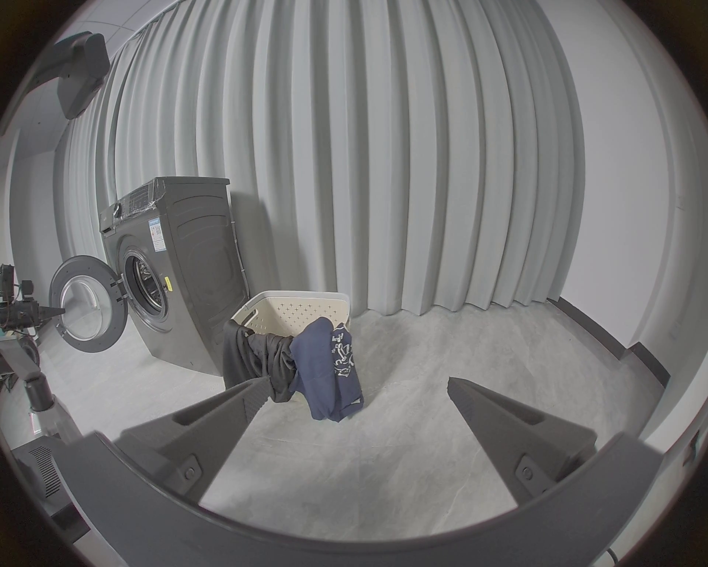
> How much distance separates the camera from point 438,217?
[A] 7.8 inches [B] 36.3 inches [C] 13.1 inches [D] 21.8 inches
[B] 36.3 inches
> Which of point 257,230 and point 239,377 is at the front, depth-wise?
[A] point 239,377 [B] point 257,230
[A] point 239,377
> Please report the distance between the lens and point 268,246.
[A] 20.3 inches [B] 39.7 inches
[B] 39.7 inches
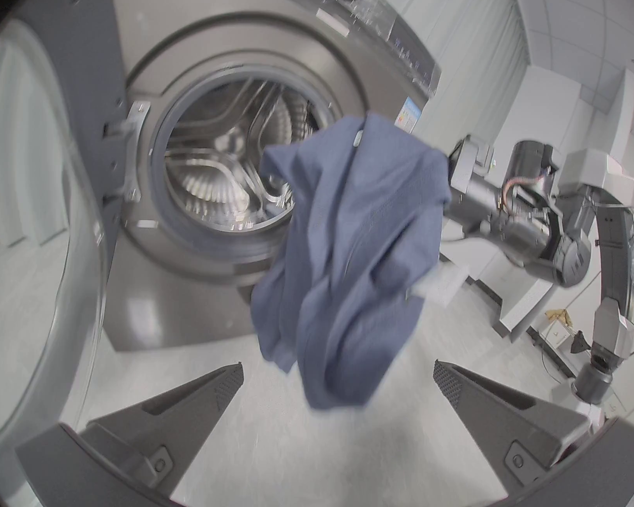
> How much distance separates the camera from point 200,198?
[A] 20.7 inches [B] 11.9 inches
[A] 20.7 inches
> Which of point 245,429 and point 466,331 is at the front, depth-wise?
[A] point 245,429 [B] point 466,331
[A] point 245,429
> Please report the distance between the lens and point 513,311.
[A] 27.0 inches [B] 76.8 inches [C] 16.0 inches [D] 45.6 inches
[D] 45.6 inches
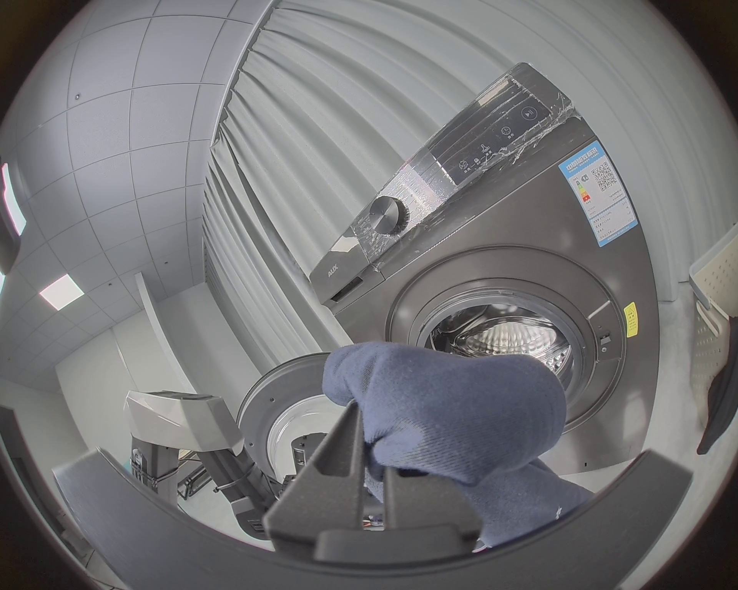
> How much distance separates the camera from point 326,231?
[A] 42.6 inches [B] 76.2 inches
[A] 42.6 inches
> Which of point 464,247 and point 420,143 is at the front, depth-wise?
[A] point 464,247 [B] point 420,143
[A] point 464,247
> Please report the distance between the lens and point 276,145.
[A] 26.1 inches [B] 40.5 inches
[B] 40.5 inches
